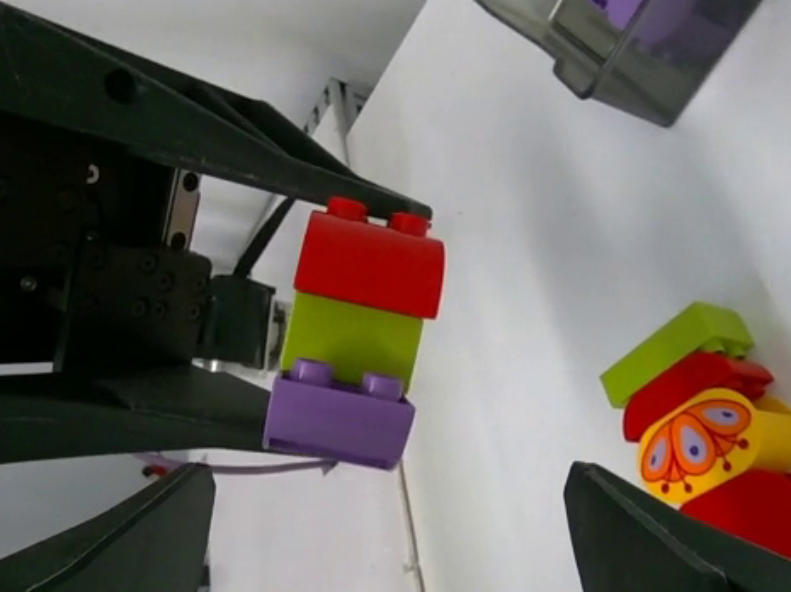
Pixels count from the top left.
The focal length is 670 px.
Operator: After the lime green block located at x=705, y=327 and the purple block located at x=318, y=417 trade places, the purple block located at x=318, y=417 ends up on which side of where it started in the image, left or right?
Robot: Right.
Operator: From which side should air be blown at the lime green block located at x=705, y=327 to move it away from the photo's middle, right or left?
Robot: Left.
